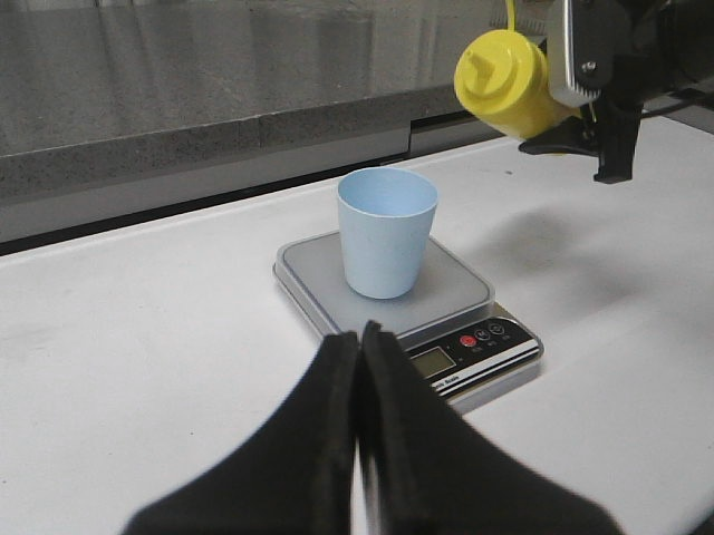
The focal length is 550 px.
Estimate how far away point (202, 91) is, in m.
0.639
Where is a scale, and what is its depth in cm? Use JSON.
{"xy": [470, 348], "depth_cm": 40.8}
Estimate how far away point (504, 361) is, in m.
0.400
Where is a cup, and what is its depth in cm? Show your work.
Pixel: (385, 203)
Endpoints: (388, 167), (388, 298)
Span in pixels = 298 − 167 = 131 px
True span ≈ 10.2 cm
Distance = focal length × true span / span in pixels = 550 × 10.2 / 131 = 42.8 cm
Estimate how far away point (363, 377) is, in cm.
11.2
